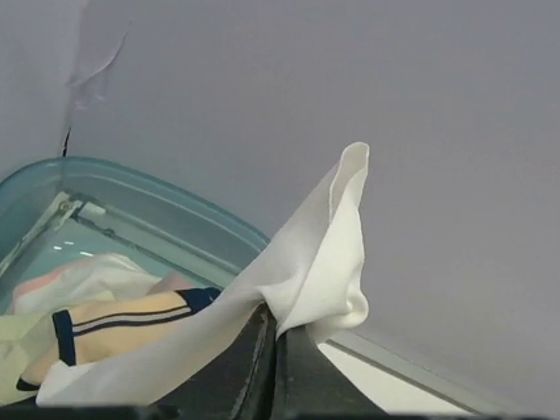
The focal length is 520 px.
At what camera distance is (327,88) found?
0.371 meters

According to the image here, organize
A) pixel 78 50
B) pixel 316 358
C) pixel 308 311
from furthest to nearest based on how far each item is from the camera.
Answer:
pixel 78 50 > pixel 308 311 > pixel 316 358

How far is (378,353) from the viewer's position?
526 millimetres

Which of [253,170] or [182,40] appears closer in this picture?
[182,40]

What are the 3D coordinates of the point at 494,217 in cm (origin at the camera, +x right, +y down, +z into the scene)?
(16.8, 0.6, 39.7)

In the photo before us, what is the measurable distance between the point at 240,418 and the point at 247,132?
355mm

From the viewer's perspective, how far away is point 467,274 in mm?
439

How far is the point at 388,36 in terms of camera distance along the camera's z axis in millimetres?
337

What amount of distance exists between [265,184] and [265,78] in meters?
0.095

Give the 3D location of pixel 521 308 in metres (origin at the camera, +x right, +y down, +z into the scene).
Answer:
(0.217, 0.088, 0.449)

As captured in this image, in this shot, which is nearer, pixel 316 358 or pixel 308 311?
pixel 316 358

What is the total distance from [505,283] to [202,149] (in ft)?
0.923

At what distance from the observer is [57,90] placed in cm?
40.9

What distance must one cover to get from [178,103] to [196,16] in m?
0.072

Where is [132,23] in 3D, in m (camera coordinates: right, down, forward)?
(-0.103, -0.130, 0.379)

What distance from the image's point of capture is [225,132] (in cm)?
41.7

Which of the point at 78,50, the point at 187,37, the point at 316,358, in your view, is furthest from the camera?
the point at 78,50

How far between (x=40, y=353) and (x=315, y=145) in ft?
0.777

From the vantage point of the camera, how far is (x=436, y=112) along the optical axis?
35.9 centimetres

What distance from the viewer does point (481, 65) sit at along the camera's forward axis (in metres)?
0.332

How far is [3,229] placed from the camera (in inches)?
14.65

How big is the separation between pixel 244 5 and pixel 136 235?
219 mm

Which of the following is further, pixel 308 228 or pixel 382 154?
pixel 382 154
